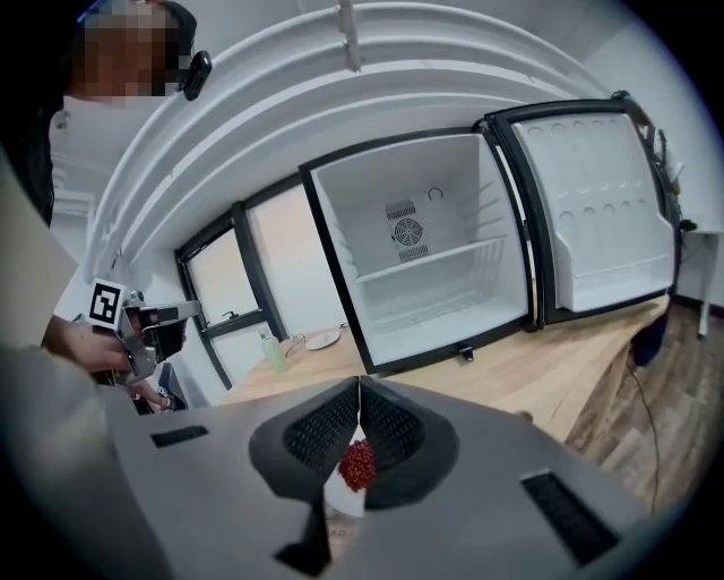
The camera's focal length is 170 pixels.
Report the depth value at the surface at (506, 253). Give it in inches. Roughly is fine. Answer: approx. 13 inches
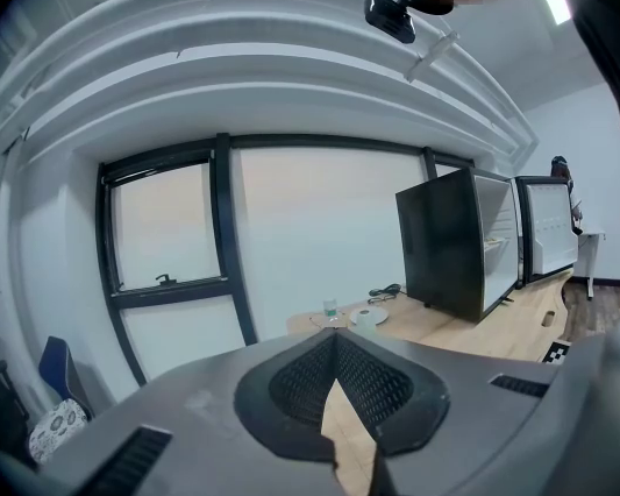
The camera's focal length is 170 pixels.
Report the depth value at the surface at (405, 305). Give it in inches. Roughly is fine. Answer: approx. 26 inches
